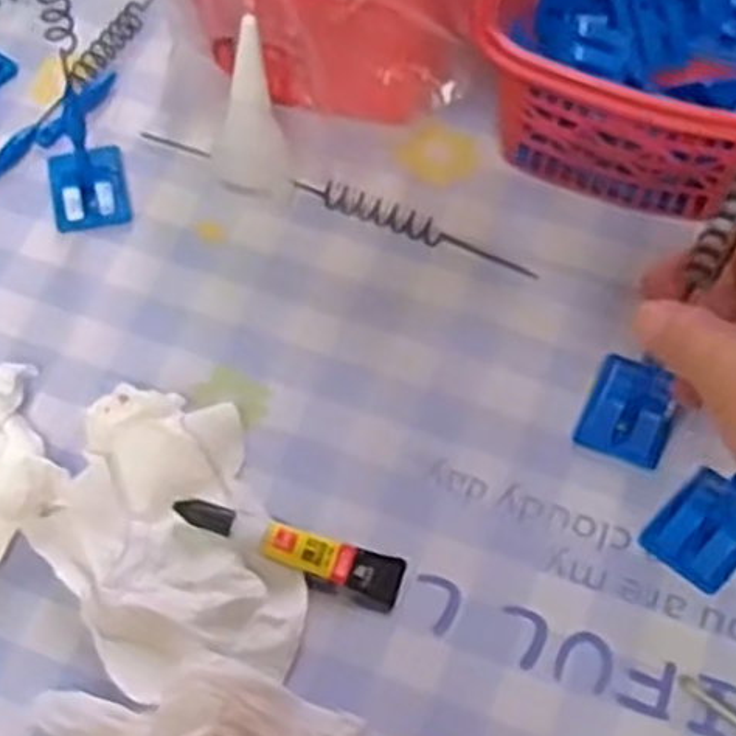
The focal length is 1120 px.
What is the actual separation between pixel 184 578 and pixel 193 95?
0.767 feet

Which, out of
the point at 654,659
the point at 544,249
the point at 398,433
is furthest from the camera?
the point at 544,249

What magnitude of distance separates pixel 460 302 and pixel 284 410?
92mm

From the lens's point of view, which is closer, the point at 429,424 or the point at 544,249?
the point at 429,424

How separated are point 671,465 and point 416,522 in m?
0.102

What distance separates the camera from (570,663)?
1.339 feet

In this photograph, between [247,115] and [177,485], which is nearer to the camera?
[177,485]

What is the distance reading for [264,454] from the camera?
0.448 m

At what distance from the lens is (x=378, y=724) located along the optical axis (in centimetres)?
38.9

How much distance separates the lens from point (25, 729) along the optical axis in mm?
375

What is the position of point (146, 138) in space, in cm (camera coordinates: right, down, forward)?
(-10.4, -10.7, 53.5)

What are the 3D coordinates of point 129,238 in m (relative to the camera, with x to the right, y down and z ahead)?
(-0.107, -0.058, 0.506)

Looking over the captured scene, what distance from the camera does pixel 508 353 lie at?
48.3 cm

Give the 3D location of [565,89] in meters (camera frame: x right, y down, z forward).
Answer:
(0.077, -0.109, 0.481)

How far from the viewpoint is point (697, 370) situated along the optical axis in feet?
1.207

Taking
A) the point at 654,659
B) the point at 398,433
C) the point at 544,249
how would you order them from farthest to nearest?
the point at 544,249 > the point at 398,433 > the point at 654,659

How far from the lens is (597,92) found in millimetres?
481

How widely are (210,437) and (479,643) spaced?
13.0cm

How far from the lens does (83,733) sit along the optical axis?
37.1 cm

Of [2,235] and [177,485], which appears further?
[2,235]

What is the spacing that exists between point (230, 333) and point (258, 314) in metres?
0.015

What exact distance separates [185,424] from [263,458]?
0.115 feet

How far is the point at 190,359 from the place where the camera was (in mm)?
470
